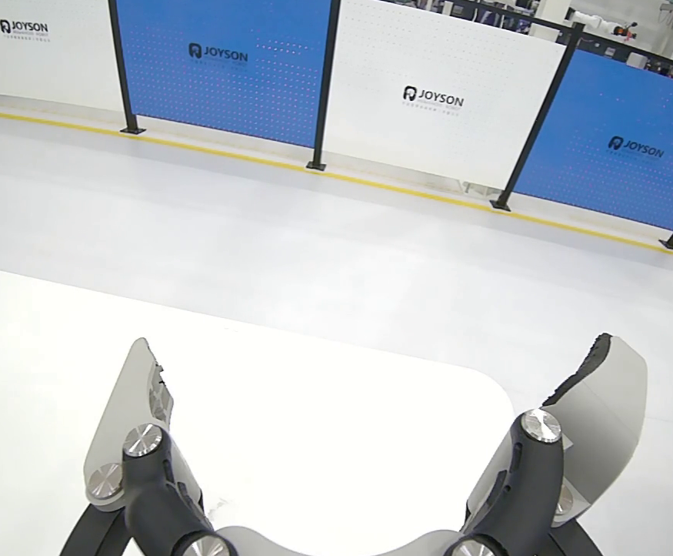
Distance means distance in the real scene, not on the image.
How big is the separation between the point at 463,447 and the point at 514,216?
8.246ft

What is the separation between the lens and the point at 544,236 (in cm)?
242.7

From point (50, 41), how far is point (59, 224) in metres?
1.63

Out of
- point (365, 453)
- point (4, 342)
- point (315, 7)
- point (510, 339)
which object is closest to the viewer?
point (365, 453)

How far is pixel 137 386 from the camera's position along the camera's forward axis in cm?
9.6

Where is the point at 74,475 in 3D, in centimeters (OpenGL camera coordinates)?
(-23.0, -17.2, -30.6)

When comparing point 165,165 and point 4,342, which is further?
point 165,165

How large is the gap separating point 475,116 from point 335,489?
2.65 meters

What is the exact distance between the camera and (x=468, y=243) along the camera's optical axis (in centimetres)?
218.8

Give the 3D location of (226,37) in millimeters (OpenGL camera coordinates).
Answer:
(-723, 1500, -2477)

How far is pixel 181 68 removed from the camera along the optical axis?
261.9 cm

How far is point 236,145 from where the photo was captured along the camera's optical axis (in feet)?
9.02

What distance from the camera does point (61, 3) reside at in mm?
2434

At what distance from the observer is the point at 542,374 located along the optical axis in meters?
1.46

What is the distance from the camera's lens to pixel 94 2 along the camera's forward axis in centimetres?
242.8

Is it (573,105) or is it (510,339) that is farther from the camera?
(573,105)

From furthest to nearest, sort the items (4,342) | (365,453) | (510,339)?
(510,339) > (4,342) > (365,453)

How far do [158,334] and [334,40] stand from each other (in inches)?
96.68

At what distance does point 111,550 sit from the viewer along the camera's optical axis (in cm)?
7.3

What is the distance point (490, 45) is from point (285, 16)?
4.067ft

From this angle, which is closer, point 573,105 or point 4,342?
point 4,342

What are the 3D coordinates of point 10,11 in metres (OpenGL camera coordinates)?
(-2.115, 1.731, -2.456)

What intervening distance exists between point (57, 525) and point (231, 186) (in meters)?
2.19
